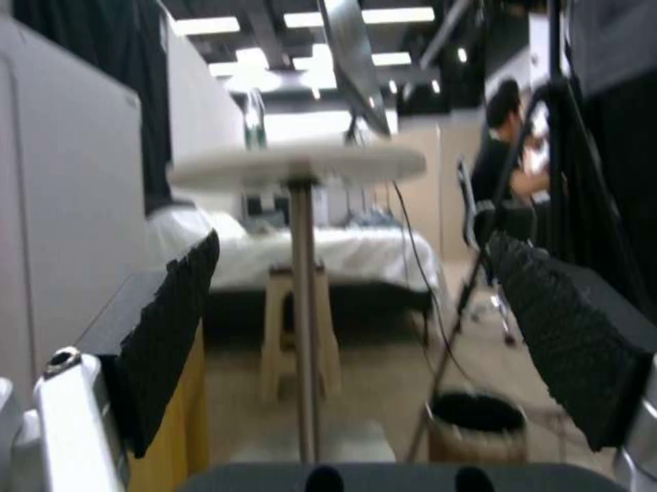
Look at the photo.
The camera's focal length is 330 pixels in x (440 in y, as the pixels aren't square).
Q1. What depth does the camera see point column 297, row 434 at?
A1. 1.181 m.

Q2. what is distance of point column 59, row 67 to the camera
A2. Somewhere near 0.959 m.

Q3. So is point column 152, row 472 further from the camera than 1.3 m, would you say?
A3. no

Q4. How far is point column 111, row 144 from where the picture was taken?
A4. Around 1.162 m.

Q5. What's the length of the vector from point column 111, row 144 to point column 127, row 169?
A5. Just about 0.100 m.

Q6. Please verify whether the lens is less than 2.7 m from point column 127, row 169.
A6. yes

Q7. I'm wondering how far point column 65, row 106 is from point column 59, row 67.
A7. Approximately 0.081 m.

